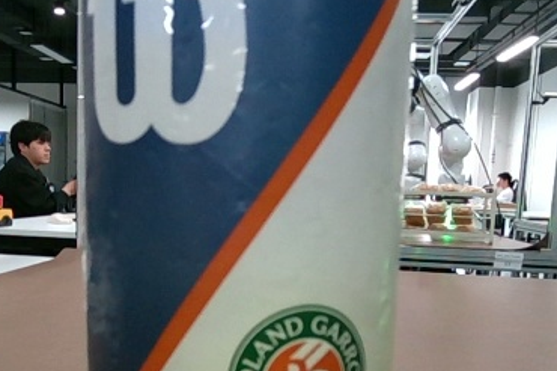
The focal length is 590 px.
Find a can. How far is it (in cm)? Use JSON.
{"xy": [244, 261], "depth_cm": 10.4}
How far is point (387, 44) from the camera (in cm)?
10.5
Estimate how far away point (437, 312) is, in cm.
77.5
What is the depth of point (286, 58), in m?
0.10
